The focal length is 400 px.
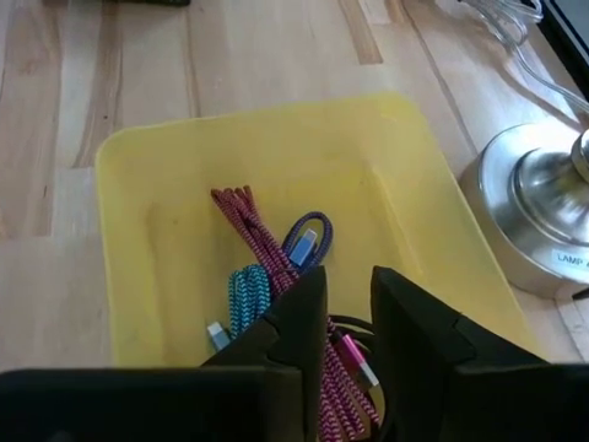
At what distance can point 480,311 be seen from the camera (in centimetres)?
21.5

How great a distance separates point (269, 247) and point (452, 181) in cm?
11.4

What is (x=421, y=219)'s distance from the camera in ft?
0.84

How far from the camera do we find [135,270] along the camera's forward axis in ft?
0.73

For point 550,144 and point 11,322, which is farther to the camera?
point 550,144

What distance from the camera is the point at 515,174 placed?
0.26 metres

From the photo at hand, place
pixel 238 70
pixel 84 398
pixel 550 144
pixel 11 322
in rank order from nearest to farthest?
pixel 84 398, pixel 11 322, pixel 550 144, pixel 238 70

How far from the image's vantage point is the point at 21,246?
0.819 feet

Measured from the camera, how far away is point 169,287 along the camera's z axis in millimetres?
242

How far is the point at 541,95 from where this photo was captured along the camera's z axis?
0.35m

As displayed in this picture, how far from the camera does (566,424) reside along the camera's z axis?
0.119ft

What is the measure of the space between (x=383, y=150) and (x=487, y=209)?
8.0cm

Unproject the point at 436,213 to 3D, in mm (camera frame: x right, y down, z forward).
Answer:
(87, -5, 238)

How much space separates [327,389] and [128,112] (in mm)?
238

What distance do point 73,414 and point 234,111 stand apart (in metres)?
0.29

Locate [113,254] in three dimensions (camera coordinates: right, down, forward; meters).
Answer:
(-0.084, 0.016, 0.192)

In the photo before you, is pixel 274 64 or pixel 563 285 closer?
pixel 563 285
